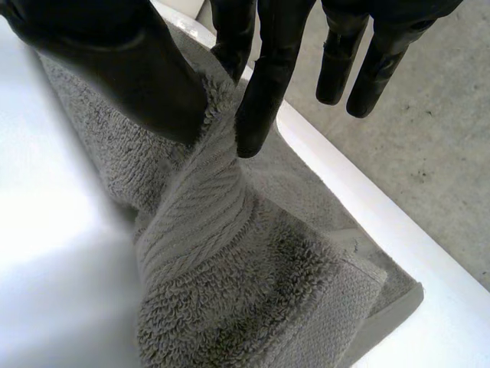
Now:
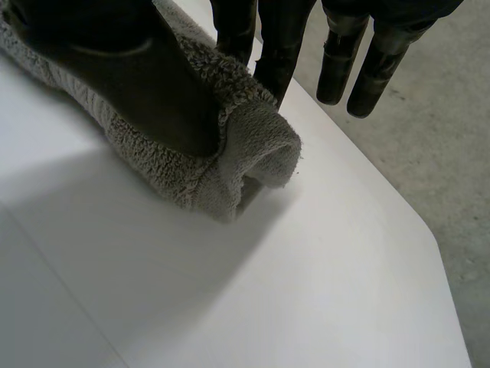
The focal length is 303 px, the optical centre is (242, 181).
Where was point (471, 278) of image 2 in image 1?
out of view
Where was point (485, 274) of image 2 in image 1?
out of view
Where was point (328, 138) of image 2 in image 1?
[471, 299]
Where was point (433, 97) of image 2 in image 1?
out of view
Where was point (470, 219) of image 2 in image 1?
out of view
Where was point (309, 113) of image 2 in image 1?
[443, 268]
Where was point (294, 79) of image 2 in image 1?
[416, 224]
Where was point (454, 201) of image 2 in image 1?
out of view
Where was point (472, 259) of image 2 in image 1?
out of view
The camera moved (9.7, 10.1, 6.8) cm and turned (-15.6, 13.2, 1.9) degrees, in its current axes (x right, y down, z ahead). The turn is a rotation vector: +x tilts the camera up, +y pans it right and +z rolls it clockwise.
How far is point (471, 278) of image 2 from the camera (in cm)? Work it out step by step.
Same point in image 1: out of view, so can't triangulate
Depth: about 54.3 cm
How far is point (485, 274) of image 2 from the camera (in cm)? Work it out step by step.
Same point in image 1: out of view, so can't triangulate
Depth: about 53.2 cm
